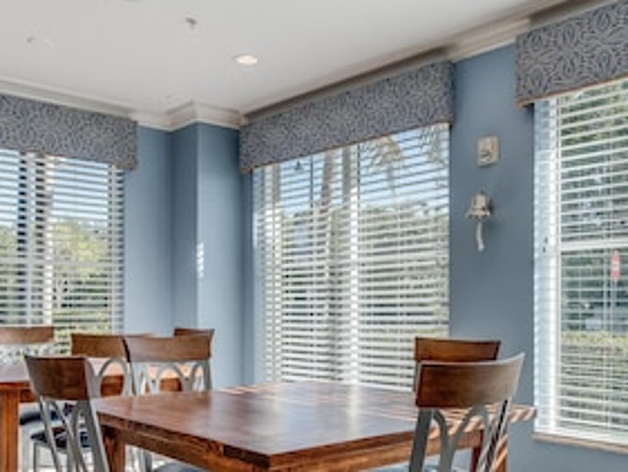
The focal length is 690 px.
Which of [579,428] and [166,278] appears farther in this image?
[166,278]

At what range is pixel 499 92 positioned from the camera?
386 cm

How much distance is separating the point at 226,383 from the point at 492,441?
3.80 meters

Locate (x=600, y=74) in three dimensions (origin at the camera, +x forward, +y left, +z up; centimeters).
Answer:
(332, -137, 76)

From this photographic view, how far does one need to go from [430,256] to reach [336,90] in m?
1.39

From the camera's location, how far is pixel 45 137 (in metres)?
5.06

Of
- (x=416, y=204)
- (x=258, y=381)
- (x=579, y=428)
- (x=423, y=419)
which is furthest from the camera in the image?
(x=258, y=381)

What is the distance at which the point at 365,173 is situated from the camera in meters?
4.74

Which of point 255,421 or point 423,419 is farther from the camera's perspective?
point 255,421

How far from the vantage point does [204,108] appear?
5.50 m

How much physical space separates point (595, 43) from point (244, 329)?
3.38m

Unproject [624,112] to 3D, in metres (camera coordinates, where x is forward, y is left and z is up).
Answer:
(3.34, -1.51, 0.59)

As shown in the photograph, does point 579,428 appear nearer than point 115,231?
Yes

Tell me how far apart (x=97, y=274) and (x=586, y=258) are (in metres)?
3.58

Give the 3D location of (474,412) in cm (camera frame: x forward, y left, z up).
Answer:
(183, -44, -48)

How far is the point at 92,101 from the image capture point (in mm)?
5338

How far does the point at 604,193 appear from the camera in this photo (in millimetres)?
3398

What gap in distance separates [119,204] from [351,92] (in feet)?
6.79

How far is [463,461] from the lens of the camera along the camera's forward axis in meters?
3.69

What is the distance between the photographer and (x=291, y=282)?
206 inches

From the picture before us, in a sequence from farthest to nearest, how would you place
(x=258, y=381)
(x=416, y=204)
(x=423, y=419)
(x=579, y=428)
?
(x=258, y=381) > (x=416, y=204) > (x=579, y=428) > (x=423, y=419)

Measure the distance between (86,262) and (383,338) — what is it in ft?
7.74

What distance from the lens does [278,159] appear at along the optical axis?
5263 millimetres
